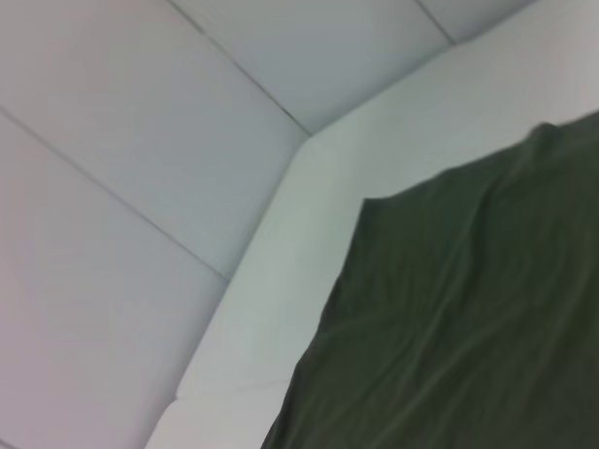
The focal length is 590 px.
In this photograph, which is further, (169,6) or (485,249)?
(169,6)

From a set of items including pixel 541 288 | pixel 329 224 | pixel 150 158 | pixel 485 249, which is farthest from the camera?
pixel 150 158

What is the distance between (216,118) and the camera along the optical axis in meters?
1.064

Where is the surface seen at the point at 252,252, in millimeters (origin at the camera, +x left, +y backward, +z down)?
(81, -1019, 49)

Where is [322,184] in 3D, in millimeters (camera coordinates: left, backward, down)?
(-39, -970, -66)

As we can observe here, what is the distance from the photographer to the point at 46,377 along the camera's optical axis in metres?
0.818

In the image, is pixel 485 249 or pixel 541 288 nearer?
pixel 541 288

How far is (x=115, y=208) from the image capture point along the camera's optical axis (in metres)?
0.923

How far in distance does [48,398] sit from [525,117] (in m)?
0.709

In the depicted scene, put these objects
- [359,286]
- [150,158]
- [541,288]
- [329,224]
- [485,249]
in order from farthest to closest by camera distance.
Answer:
[150,158], [329,224], [359,286], [485,249], [541,288]

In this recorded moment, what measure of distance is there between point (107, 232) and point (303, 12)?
1.555 ft

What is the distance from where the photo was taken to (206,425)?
751 mm

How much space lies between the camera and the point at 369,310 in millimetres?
629

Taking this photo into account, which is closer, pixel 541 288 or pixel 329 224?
pixel 541 288

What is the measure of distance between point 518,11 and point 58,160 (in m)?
0.701

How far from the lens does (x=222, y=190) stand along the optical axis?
1046 millimetres

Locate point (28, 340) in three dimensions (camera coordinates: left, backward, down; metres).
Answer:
(0.371, -0.815, 0.160)

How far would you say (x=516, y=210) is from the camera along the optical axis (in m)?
0.550

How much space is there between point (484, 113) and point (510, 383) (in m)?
0.387

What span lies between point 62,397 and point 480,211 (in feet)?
2.017

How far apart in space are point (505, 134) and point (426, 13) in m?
0.332

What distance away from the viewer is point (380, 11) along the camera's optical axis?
92.4 cm

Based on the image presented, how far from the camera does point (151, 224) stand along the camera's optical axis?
37.59 inches
